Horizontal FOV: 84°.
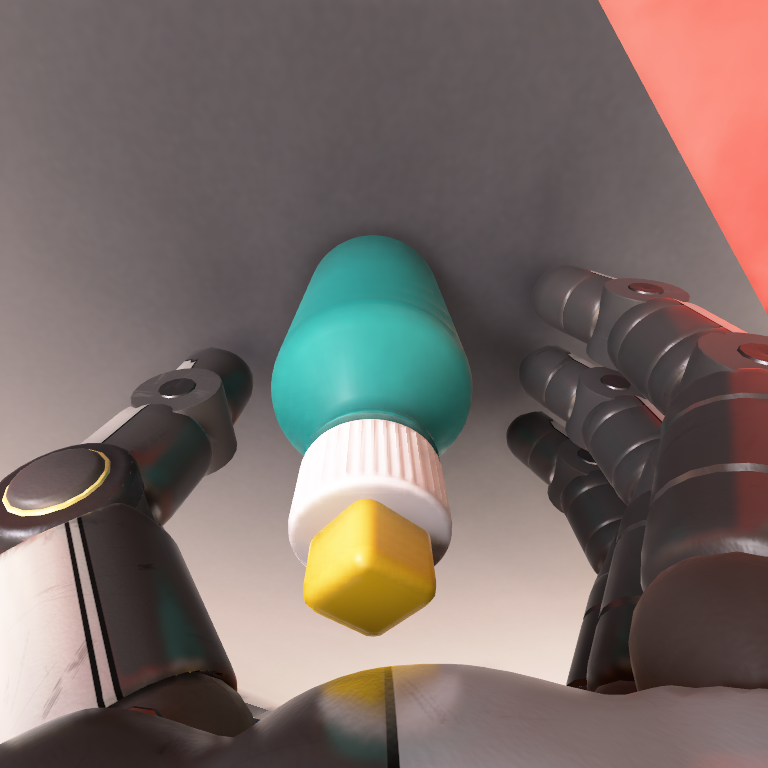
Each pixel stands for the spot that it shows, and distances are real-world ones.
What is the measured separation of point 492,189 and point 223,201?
98 millimetres

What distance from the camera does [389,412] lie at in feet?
0.262

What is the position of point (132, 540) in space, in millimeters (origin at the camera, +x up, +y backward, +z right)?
(-30, -81, -48)

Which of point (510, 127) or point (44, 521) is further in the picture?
point (510, 127)

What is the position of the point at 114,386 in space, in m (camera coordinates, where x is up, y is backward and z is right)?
(-0.001, -0.192, -0.123)

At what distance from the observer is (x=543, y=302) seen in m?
0.138

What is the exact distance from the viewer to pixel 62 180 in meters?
0.148

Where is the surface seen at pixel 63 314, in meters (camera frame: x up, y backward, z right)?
(0.029, -0.173, -0.132)

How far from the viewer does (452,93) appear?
0.453ft

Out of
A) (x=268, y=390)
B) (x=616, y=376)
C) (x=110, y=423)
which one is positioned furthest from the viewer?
(x=268, y=390)

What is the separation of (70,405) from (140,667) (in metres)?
0.179

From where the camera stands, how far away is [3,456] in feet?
0.693

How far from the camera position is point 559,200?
0.156 meters

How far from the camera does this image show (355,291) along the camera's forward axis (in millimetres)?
103

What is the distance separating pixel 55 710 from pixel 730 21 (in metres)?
0.230

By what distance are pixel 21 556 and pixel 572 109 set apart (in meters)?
0.190

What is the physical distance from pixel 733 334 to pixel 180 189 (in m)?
0.169

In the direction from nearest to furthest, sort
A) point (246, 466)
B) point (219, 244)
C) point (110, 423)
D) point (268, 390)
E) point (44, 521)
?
point (44, 521), point (110, 423), point (219, 244), point (268, 390), point (246, 466)

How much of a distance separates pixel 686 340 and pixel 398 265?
75 mm

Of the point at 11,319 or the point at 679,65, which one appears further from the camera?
the point at 11,319

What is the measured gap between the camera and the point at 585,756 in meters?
0.026

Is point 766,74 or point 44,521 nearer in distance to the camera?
point 44,521

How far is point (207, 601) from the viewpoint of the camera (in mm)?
279
